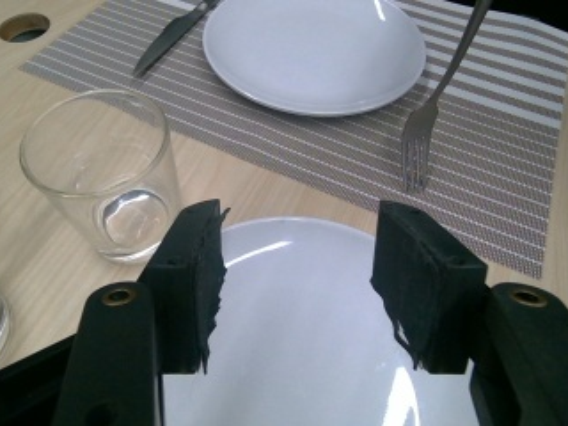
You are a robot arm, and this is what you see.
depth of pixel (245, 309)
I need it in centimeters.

22.8

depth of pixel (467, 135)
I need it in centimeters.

32.2

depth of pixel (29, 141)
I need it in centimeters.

18.8

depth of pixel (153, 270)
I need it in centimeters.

7.1

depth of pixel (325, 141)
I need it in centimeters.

31.1

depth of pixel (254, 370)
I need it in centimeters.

21.2

